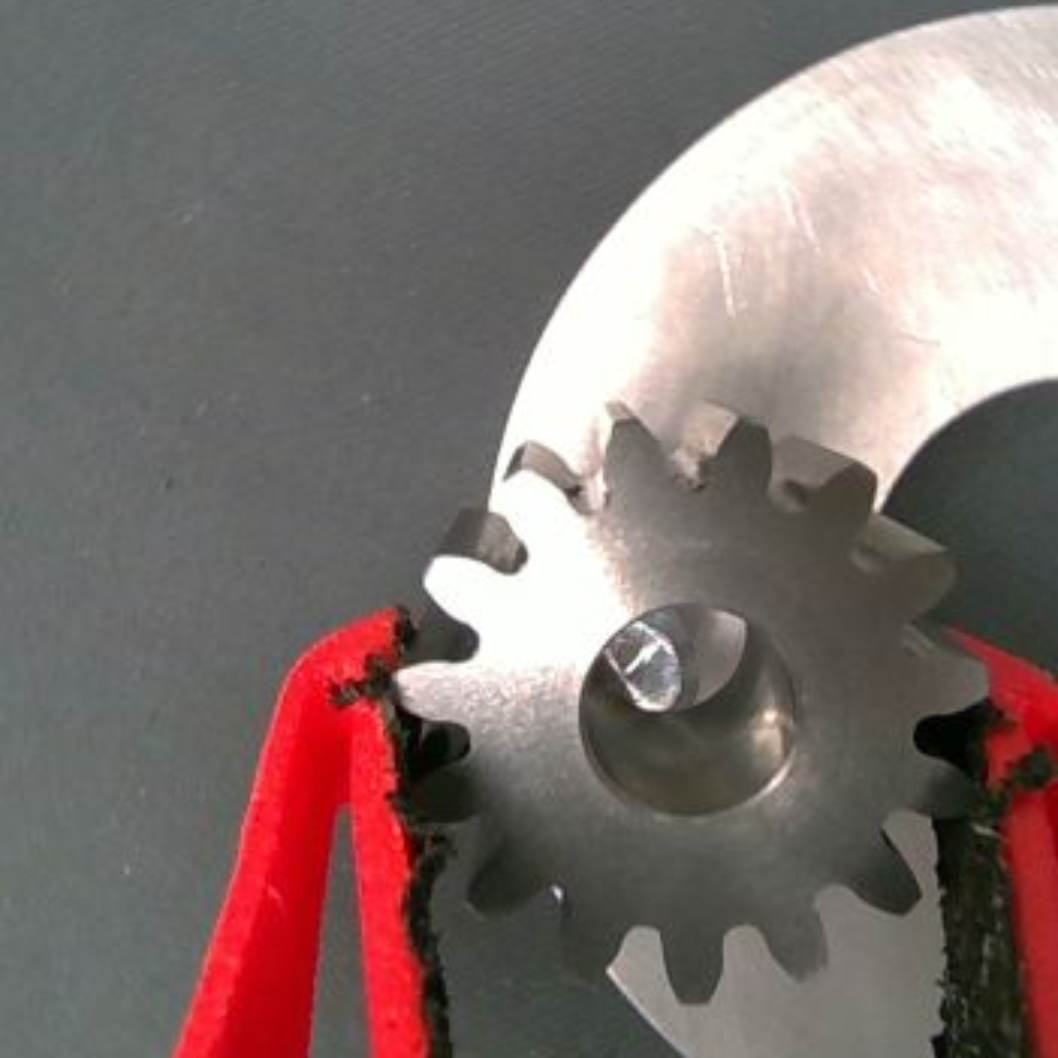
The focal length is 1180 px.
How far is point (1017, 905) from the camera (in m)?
0.074
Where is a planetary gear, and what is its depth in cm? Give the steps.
Pixel: (755, 721)
Edges: (620, 948), (770, 439)
Span in pixels = sqrt((770 - 620)^2 + (948 - 439)^2) = 531 px
Real span: about 3.7 cm
Distance from the camera = focal length * real span / span in pixels = 1180 * 3.7 / 531 = 8.2 cm
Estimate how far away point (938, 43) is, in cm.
13.1
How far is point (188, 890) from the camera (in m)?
0.136
